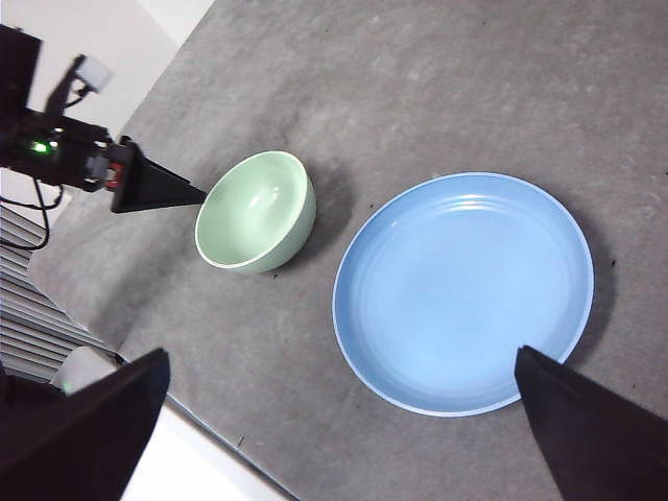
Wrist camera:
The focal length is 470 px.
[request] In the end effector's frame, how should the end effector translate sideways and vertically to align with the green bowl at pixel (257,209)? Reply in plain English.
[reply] To center the green bowl at pixel (257,209) on the tool axis, the gripper moves 0.097 metres to the left and 0.080 metres down.
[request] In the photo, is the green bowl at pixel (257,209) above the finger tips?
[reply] Yes.
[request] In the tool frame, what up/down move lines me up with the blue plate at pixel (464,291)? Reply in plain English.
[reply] The up/down offset of the blue plate at pixel (464,291) from the tool axis, in the gripper's frame, is 0.093 metres down.
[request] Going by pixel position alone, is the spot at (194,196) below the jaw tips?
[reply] No.
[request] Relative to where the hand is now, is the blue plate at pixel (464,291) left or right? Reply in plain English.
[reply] My answer: right.
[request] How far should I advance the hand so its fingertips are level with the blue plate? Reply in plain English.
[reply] 0.229 metres from the fingertips.
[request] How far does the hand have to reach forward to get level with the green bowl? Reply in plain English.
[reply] Close to 0.413 metres.
